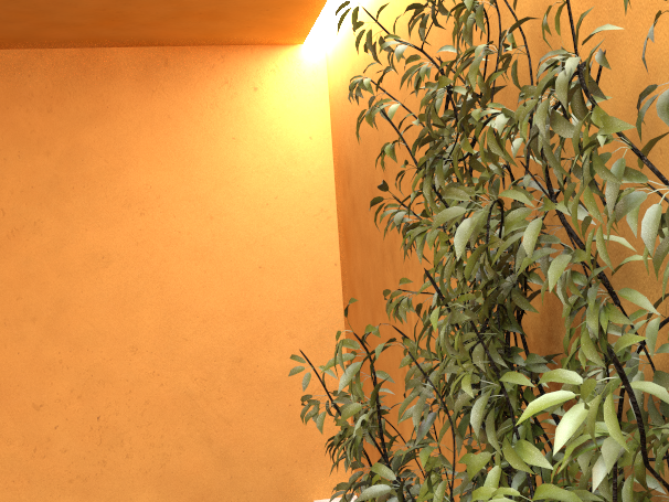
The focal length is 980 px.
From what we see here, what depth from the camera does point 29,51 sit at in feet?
17.7

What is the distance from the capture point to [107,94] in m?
5.45

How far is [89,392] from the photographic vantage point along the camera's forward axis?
5428 mm

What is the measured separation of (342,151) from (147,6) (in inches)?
49.8

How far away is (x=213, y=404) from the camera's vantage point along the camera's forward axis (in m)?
5.53

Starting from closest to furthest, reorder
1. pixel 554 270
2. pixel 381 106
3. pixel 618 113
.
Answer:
pixel 554 270, pixel 618 113, pixel 381 106

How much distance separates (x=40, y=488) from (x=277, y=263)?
5.80ft

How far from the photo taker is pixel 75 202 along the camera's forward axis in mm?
5424

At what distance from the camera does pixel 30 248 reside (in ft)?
17.7

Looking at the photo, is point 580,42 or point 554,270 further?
point 580,42

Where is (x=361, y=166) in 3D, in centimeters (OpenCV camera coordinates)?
(13, -41, 476)

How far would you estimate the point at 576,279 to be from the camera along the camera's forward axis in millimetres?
1629

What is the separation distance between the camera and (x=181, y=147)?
551 cm

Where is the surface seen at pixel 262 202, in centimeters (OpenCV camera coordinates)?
(-40, -27, 557)

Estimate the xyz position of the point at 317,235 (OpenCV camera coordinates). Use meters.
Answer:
(-0.09, -0.09, 5.62)

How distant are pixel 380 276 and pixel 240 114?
157 cm

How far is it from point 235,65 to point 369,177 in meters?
1.38

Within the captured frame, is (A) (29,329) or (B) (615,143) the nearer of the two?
(B) (615,143)

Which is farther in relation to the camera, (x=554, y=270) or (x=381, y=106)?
(x=381, y=106)

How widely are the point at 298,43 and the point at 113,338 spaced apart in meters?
1.93

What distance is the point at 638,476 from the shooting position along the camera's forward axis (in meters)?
1.54

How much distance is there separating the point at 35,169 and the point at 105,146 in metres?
0.38

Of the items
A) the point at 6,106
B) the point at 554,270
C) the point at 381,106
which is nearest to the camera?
the point at 554,270
